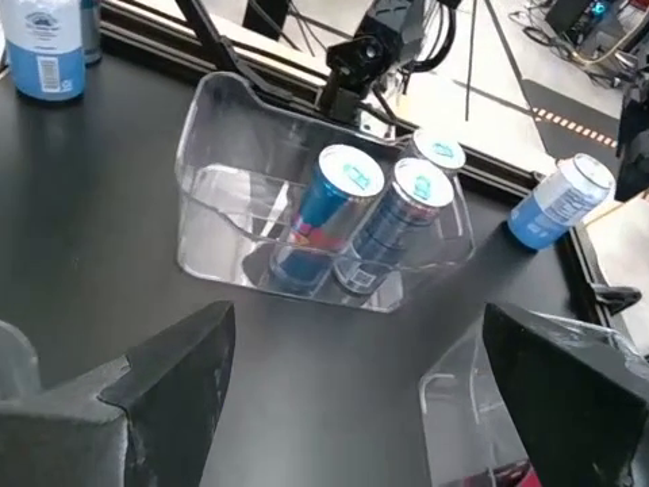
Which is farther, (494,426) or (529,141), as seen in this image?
(529,141)

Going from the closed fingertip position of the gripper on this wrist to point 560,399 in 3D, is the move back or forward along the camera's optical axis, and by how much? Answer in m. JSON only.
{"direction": "back", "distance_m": 0.031}

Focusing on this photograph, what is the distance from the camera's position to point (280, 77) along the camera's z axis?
1.942ft

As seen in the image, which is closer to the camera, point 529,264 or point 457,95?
point 529,264

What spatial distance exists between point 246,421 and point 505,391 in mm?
272

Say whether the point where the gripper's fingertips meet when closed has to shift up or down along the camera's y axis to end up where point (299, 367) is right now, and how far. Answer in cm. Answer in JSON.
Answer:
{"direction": "down", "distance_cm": 8.6}

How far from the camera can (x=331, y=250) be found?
36.6 centimetres

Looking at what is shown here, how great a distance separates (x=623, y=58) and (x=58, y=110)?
16.264 ft

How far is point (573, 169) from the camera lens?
515 millimetres

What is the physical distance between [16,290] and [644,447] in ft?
1.253

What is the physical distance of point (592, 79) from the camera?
3.945 m

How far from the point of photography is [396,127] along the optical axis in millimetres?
632

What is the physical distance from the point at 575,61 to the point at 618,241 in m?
2.439

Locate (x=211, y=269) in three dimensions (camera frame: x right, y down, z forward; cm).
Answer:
(-10.0, 2.4, 38.8)

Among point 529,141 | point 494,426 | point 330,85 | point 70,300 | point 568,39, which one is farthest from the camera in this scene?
point 568,39

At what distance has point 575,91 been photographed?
141.07 inches

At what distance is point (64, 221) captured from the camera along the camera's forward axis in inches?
14.68

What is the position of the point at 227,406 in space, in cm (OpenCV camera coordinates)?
(-7.3, 12.4, 33.1)

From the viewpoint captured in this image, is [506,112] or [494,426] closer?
[494,426]

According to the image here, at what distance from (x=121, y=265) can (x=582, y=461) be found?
36.5 cm

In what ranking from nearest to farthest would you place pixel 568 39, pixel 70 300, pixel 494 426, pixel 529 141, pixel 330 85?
pixel 70 300, pixel 494 426, pixel 330 85, pixel 529 141, pixel 568 39

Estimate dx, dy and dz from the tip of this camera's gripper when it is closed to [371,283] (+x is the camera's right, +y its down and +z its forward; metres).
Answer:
(0.034, 0.018, 0.298)

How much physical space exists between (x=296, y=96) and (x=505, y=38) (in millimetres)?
3862

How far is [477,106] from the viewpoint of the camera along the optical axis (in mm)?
2813

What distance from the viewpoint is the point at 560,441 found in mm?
79

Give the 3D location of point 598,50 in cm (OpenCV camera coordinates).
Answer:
(257.7, -181.4, 416.4)

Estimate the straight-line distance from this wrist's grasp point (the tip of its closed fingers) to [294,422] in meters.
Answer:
0.264
